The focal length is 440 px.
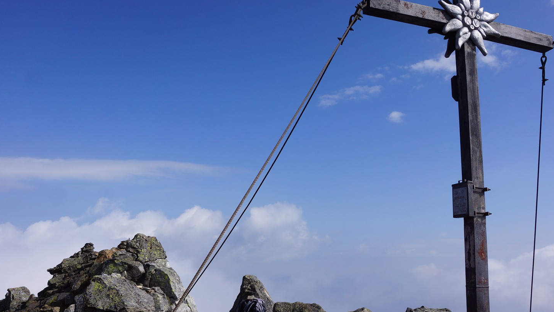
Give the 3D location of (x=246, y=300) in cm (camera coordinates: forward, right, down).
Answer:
(931, -64, 308)

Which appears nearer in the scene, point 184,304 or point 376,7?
point 376,7

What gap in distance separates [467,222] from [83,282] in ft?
40.9

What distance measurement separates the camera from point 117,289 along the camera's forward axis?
1208cm

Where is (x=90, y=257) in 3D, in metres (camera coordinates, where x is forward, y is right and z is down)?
(16.46, -6.87, 3.78)

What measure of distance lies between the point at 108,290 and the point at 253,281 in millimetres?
4026

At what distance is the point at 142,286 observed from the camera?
1352 cm

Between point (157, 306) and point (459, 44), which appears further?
point (157, 306)

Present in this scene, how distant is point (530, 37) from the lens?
9.82m

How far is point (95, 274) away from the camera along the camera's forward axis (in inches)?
578

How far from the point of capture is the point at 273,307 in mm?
10209

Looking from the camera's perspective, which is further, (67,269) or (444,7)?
(67,269)

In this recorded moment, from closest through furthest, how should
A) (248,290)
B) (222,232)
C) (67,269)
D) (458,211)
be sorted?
1. (222,232)
2. (458,211)
3. (248,290)
4. (67,269)

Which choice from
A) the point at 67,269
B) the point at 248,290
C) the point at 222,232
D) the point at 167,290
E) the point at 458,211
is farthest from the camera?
the point at 67,269

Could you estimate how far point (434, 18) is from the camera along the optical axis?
28.6 ft

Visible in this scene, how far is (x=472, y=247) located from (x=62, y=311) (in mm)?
12496

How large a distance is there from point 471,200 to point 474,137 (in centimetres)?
126

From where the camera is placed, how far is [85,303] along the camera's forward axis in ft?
38.6

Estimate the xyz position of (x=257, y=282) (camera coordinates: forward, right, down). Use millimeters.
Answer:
(11242, -507, 3263)

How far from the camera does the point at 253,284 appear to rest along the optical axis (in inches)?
438

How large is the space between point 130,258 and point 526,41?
41.8ft

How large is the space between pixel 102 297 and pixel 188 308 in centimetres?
257

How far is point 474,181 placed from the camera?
8.24 metres
